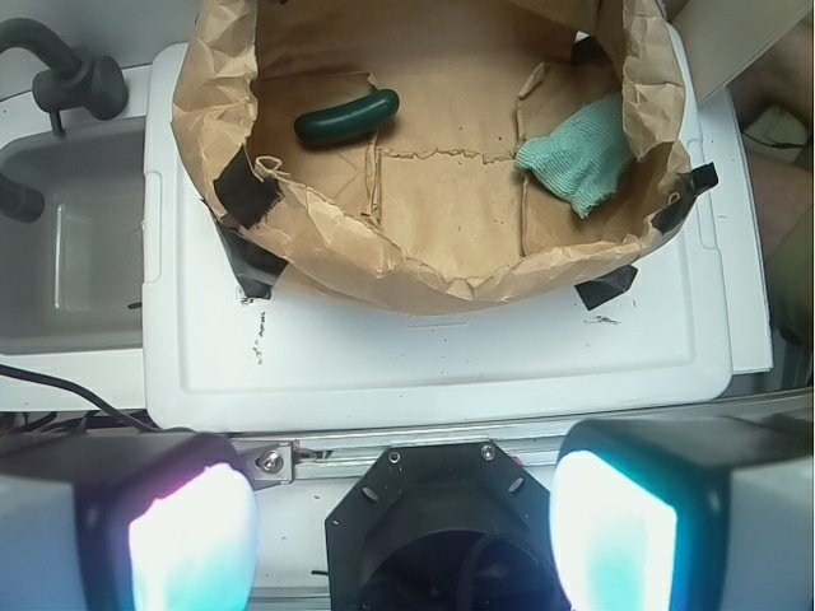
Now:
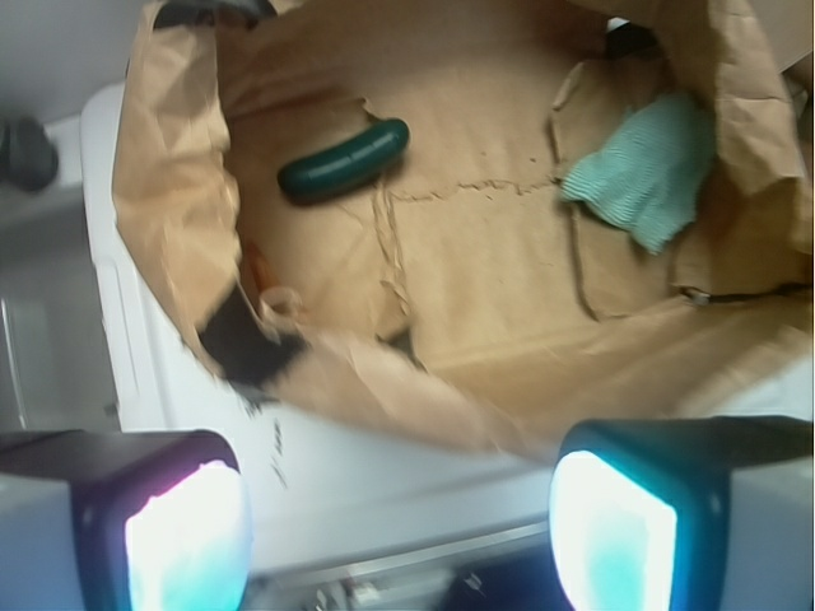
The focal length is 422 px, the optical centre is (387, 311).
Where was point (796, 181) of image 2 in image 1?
[672, 144]
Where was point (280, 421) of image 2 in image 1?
[266, 313]
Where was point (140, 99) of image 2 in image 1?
[202, 39]
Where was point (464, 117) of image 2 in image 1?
[448, 98]
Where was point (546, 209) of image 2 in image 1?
[505, 178]
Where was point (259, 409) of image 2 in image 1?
[251, 301]
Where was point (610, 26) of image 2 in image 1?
[576, 38]
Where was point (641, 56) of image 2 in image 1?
[597, 63]
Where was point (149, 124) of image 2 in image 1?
[206, 55]
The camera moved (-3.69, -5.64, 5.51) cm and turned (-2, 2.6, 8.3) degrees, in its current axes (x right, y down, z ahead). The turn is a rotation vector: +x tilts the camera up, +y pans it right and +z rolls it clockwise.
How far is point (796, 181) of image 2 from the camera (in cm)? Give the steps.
Match in image 1: (672, 144)
Lens distortion: too large to triangulate
Depth by eye ≈ 13.6 cm
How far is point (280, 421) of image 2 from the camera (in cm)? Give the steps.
Match in image 1: (266, 313)
Lens distortion: small
With the camera's turn undone = (266, 313) rotated by (2, -2.6, -8.3) degrees = (246, 317)
Parallax in y = 317 - 421 = -104 px
Pixels from centre = 317 - 311 = 6 px
Depth = (focal length × move down - pixels from centre × move ahead) / parallax = (422 × (-5.64) - 6 × 5.51) / (-104) = (-2380.08 - 33.06) / (-104) = -2413.14 / (-104) = 23.2 cm
